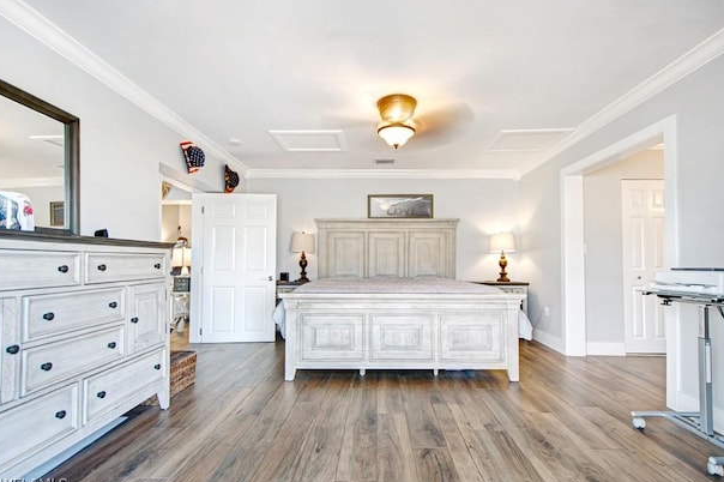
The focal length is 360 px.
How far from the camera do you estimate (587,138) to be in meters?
3.71

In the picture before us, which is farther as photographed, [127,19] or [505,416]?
[505,416]

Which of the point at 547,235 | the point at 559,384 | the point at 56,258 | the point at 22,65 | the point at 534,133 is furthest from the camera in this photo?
the point at 547,235

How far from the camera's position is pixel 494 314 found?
329cm

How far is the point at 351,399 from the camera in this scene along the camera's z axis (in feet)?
9.18

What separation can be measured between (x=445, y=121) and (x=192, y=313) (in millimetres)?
3870

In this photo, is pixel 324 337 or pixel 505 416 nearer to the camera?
pixel 505 416

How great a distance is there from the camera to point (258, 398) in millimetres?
2847

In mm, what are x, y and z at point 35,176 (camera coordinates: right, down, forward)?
(-1875, -369, 2130)

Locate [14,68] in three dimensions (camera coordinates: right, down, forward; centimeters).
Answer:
(-191, -95, 205)

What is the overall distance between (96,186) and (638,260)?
5390mm

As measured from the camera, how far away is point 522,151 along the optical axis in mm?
4576

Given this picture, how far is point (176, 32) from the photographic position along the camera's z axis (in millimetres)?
2211

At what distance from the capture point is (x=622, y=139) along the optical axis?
3.16m

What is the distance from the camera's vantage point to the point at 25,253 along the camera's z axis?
162 cm

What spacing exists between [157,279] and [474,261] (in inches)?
173

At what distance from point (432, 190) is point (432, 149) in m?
1.25

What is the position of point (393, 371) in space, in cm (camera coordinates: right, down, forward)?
(32, 128, 356)

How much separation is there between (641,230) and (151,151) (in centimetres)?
532

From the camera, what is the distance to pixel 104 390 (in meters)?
2.05

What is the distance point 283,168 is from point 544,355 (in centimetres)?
428

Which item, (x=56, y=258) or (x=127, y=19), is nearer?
(x=56, y=258)

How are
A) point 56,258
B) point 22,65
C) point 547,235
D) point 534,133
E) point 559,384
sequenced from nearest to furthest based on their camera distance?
point 56,258 → point 22,65 → point 559,384 → point 534,133 → point 547,235
